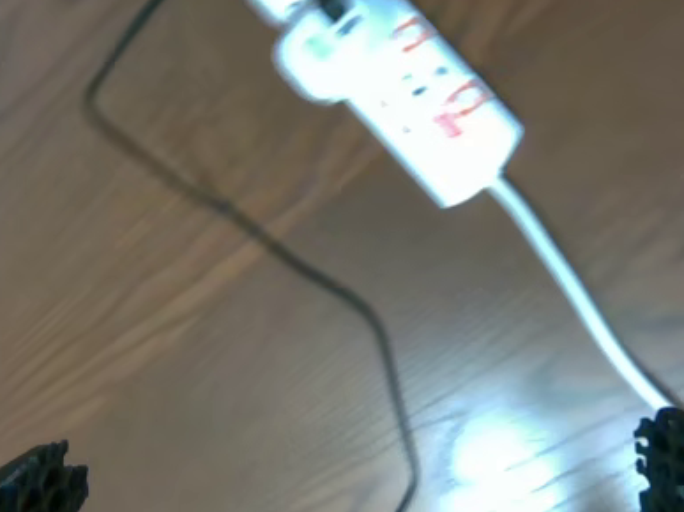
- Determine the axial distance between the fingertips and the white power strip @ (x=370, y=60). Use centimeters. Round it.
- 30 cm
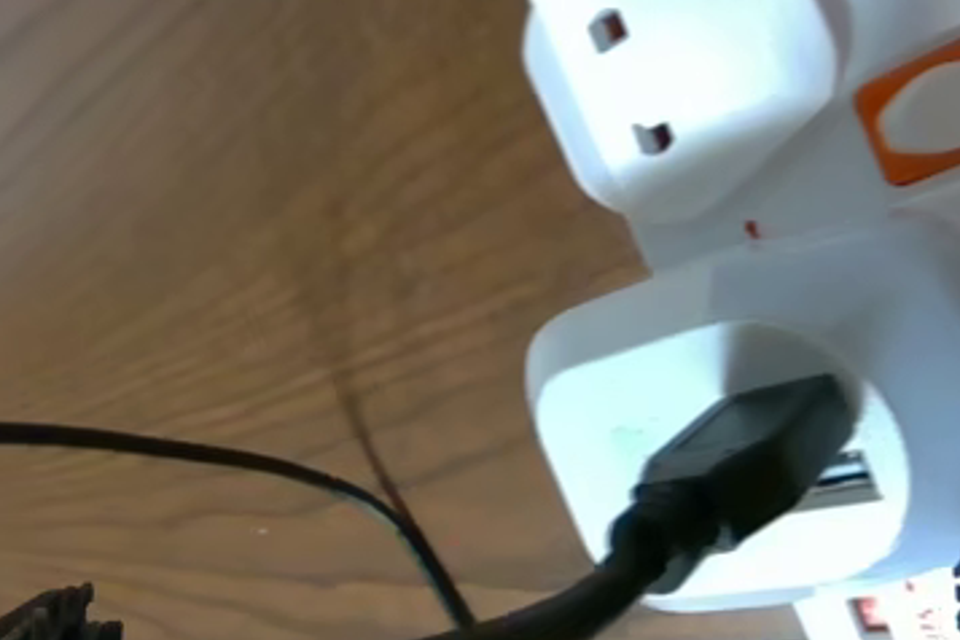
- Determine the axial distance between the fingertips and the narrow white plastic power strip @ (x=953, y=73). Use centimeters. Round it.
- 5 cm
